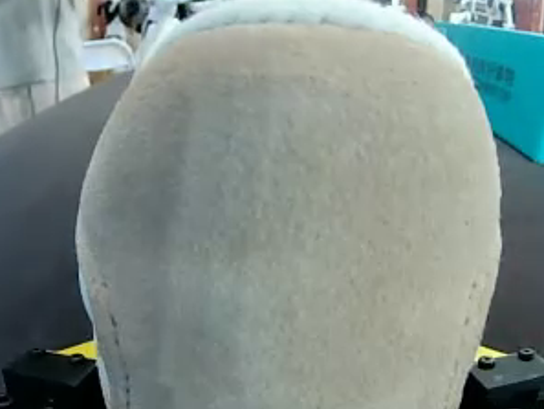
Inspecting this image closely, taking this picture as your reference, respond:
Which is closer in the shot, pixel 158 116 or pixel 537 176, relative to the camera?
pixel 158 116

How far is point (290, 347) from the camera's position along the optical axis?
0.05m

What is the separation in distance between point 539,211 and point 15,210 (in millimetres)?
398

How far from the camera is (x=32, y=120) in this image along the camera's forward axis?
1.502 feet

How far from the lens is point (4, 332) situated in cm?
13.8

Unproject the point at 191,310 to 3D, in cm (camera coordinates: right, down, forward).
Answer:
(-1.2, 1.5, 5.3)

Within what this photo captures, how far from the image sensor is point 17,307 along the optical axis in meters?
0.15

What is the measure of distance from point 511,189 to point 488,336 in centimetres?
19.3

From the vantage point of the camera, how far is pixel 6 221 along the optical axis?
224 millimetres

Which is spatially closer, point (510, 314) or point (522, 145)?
point (510, 314)

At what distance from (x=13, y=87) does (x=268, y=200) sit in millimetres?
1104

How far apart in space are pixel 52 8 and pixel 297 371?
1170 mm

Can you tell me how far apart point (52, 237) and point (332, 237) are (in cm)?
21.5

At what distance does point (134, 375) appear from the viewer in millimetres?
56

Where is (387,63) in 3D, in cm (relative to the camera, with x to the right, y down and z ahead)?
(1.6, -2.0, 5.0)

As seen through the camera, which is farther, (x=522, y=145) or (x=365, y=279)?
(x=522, y=145)

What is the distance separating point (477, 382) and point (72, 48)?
3.900 feet

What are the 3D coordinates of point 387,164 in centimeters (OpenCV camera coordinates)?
(1.6, -0.6, 5.1)

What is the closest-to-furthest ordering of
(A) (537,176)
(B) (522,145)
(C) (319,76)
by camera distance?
1. (C) (319,76)
2. (A) (537,176)
3. (B) (522,145)

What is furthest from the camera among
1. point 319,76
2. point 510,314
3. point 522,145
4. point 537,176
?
point 522,145

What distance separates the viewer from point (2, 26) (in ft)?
2.49

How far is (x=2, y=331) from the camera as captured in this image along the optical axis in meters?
0.14

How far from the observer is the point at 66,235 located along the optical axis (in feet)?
0.70
